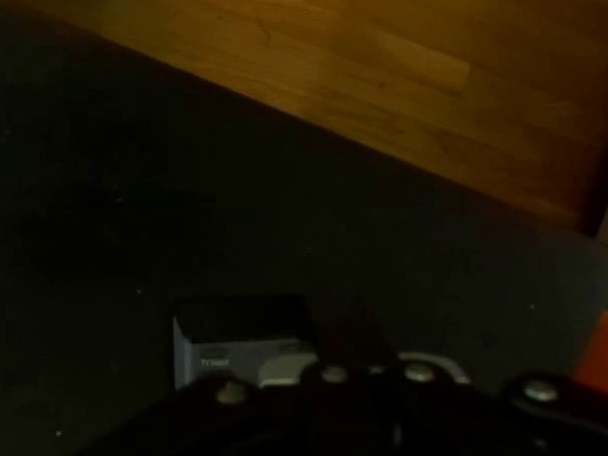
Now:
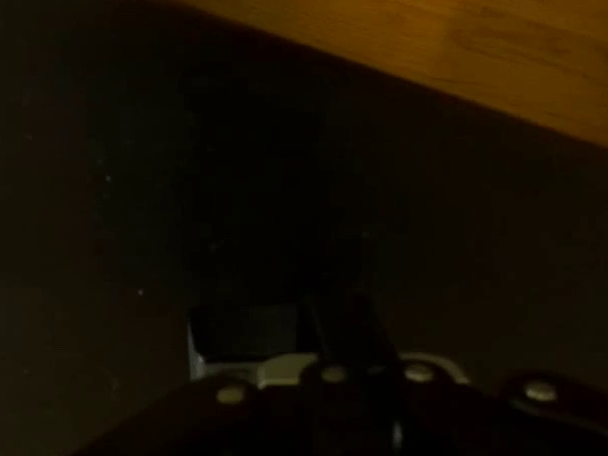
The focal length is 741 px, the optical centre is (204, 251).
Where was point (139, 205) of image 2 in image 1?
[141, 222]
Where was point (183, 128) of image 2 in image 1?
[178, 164]
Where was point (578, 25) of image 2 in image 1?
[410, 110]
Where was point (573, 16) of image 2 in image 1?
[406, 102]
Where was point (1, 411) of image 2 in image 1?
[14, 394]
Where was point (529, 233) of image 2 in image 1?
[422, 250]
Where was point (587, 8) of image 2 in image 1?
[417, 96]
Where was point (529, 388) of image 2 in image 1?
on the gripper
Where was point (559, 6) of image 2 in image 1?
[394, 93]
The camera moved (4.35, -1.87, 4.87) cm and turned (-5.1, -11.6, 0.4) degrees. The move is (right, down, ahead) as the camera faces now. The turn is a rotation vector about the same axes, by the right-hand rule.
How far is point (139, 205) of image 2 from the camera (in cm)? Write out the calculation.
In image 1: (141, 222)
Lens distortion: small
Without the rotation = (141, 222) rotated by (5.1, 11.6, -0.4) degrees = (291, 155)
Parallax in x = 291 − 139 = 152 px
Pixels from centre = 291 − 204 = 87 px
Depth = (focal length × move right − pixels from centre × move ahead) ÷ parallax = (741 × 4.35 − 87 × 4.87) ÷ 152 = (3223.35 − 423.69) ÷ 152 = 2799.66 ÷ 152 = 18.4 cm
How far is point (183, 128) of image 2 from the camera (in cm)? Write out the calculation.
In image 1: (178, 164)
Lens distortion: small
Without the rotation = (178, 164) rotated by (5.1, 11.6, -0.4) degrees = (329, 94)
Parallax in x = 329 − 183 = 146 px
Pixels from centre = 329 − 204 = 125 px
Depth = (focal length × move right − pixels from centre × move ahead) ÷ parallax = (741 × 4.35 − 125 × 4.87) ÷ 146 = (3223.35 − 608.75) ÷ 146 = 2614.6 ÷ 146 = 17.9 cm
